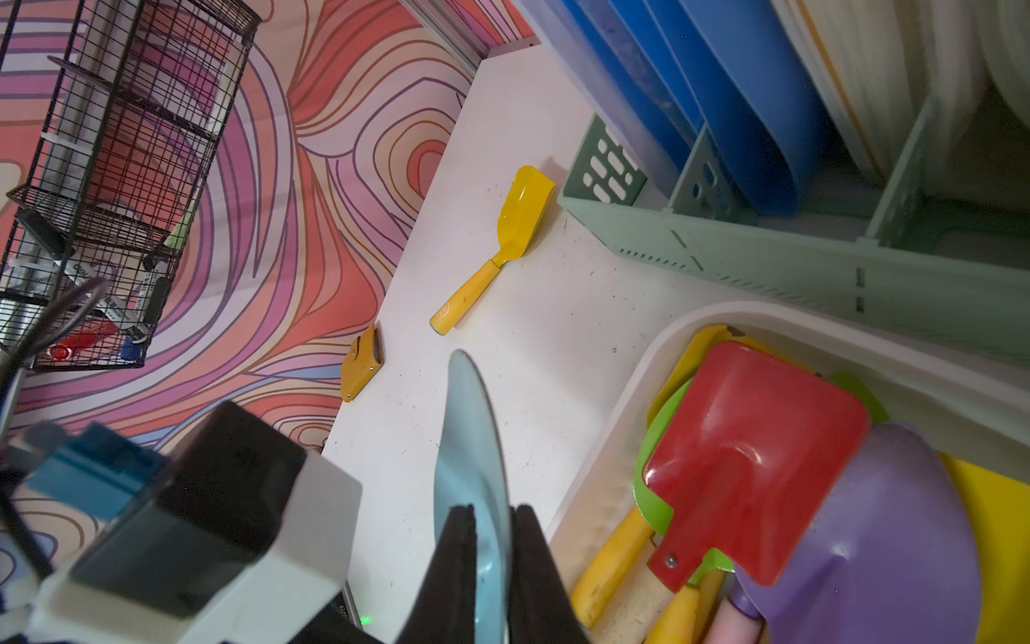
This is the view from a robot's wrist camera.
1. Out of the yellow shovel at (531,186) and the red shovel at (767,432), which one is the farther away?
the yellow shovel
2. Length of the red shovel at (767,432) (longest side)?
11.8 centimeters
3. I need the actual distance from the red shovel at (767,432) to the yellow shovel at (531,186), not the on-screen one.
29.0 centimeters
